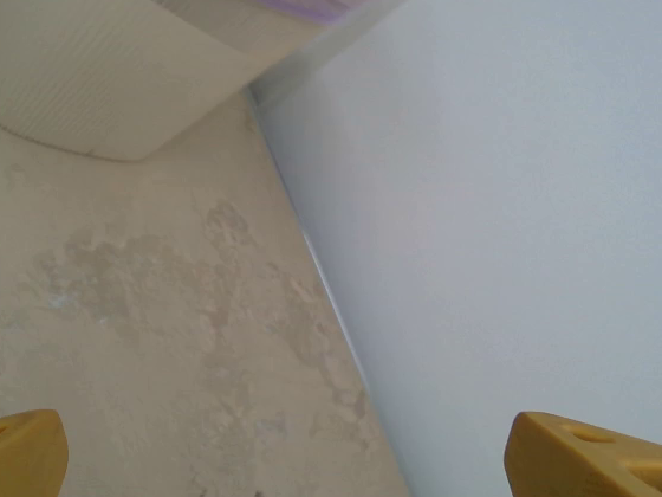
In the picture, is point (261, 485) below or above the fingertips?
Below
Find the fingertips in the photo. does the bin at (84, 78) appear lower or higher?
Higher
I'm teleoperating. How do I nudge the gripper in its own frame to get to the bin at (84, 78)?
Left 17 cm / up 4 cm / forward 33 cm
